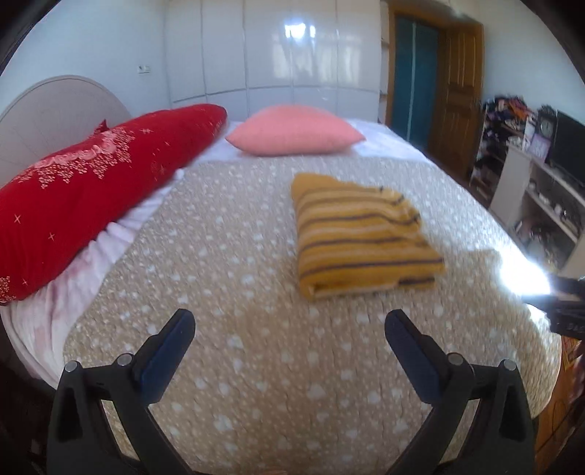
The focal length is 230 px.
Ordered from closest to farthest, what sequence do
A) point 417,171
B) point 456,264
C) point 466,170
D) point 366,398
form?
point 366,398
point 456,264
point 417,171
point 466,170

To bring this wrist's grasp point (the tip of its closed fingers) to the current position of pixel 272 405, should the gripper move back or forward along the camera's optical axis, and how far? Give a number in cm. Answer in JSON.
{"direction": "forward", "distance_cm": 4.3}

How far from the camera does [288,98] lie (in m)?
1.83

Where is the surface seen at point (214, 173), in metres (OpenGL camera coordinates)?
(-0.208, 0.195, -0.571)

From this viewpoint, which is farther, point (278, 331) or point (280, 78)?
point (280, 78)

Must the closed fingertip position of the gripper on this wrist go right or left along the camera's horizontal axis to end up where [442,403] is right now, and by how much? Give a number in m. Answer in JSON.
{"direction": "right", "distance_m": 0.048}

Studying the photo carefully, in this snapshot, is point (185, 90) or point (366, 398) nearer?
point (366, 398)

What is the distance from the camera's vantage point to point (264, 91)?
5.861 feet

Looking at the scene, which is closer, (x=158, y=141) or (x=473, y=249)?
(x=473, y=249)

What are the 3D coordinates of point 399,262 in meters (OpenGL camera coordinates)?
(0.132, -0.023, -0.248)

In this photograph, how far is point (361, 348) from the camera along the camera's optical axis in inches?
8.51

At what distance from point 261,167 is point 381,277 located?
0.46 meters

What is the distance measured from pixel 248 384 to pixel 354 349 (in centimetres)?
11.7

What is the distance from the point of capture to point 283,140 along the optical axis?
0.62 m

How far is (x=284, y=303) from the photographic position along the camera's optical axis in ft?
0.88

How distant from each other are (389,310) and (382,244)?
85 mm

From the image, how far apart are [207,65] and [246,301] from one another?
2.36 m

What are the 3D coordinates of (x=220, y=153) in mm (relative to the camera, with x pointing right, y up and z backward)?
(-268, 349, -789)

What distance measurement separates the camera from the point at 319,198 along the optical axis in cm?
33.3

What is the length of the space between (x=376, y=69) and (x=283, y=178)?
2.04 meters

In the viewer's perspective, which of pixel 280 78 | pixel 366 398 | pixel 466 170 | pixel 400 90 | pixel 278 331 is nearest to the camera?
pixel 366 398

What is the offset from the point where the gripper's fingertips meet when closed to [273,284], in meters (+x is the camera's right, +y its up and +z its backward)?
(-0.022, -0.019, -0.164)

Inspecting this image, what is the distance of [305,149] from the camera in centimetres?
64.8

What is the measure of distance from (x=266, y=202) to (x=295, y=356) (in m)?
0.33

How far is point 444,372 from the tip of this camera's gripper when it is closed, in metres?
0.09

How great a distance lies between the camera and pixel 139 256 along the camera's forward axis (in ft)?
1.10

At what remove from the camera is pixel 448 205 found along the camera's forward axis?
0.44 m
